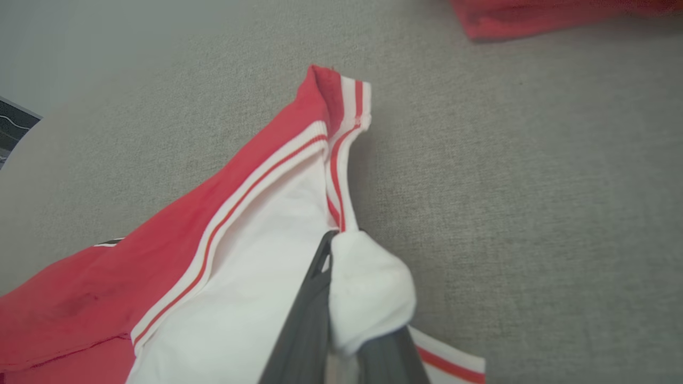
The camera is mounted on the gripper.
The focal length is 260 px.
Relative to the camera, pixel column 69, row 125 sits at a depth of 34.4 cm.
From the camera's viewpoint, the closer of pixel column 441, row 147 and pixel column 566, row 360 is pixel column 566, row 360.
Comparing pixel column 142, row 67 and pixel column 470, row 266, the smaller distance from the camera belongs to pixel column 470, row 266.
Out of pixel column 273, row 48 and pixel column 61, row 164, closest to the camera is pixel column 273, row 48.
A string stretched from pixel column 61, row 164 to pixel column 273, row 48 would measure 30.4 cm.
